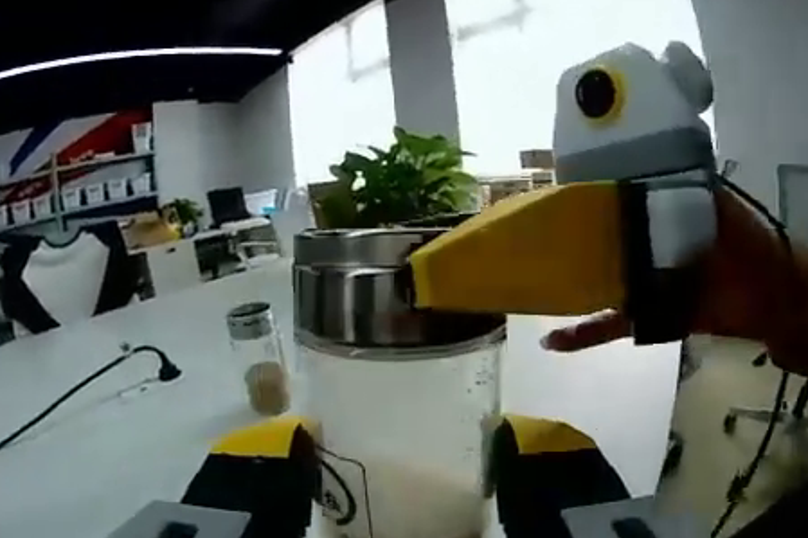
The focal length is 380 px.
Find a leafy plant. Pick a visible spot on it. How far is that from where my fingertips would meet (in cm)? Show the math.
Where the fingertips would meet: at (398, 399), depth: about 12.4 cm
Leafy plant: at (395, 182), depth: about 91.0 cm
Ahead = object depth - fingertip depth = 91.0 - 12.4 = 78.6 cm
Right of the fingertips: about -2.4 cm
Down from the fingertips: about -22.3 cm
Distance = sqrt(ahead^2 + right^2 + down^2) = sqrt(78.6^2 + (-2.4)^2 + (-22.3)^2) = 81.7 cm
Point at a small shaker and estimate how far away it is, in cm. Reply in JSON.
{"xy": [260, 358], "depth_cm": 38.2}
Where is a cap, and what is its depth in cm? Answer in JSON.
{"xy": [380, 290], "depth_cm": 7.3}
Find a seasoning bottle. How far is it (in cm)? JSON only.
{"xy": [404, 438], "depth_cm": 7.7}
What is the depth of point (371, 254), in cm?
7.2
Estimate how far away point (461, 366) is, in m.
0.077
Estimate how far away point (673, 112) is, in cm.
11.6
